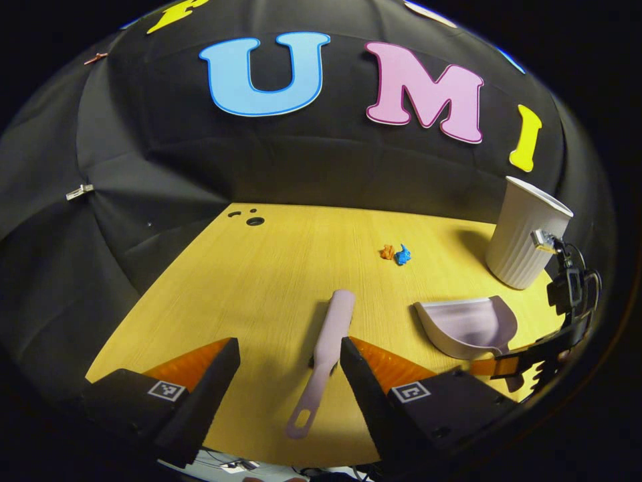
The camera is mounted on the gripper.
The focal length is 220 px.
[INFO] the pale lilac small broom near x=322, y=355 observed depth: 21 cm
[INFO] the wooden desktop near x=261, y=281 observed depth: 39 cm
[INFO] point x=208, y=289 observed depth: 35 cm
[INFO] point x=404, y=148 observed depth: 52 cm
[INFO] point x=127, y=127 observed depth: 37 cm
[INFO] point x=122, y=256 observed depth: 45 cm
